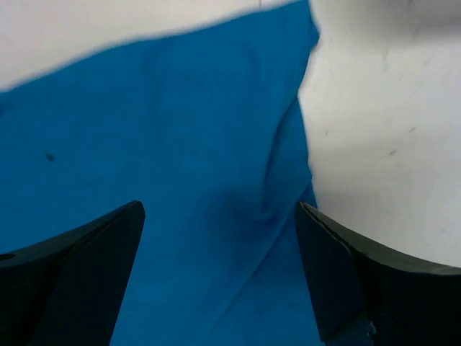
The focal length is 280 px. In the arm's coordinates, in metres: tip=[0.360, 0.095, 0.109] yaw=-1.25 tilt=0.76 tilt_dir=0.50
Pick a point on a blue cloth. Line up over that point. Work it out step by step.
Blue cloth: pixel (183, 124)
Where the gripper would land: (241, 182)
Offset right in the image ~ -0.048 m
Offset up in the image ~ 0.048 m
Image right, in the arm's axes = (cos(yaw), sin(yaw)) = (cos(-1.25), sin(-1.25)) = (0.315, -0.949)
Image up, in the arm's axes = (-sin(yaw), cos(yaw)) = (0.949, 0.315)
Move = offset right * image right + offset up * image up = -0.048 * (0.315, -0.949) + 0.048 * (0.949, 0.315) = (0.030, 0.061) m
New position = tip + move = (0.360, 0.095) + (0.030, 0.061) = (0.390, 0.156) m
Distance to move = sqrt(0.030**2 + 0.061**2) = 0.068 m
Lined up to begin with (within 0.02 m)? 0.068 >= 0.02, so no
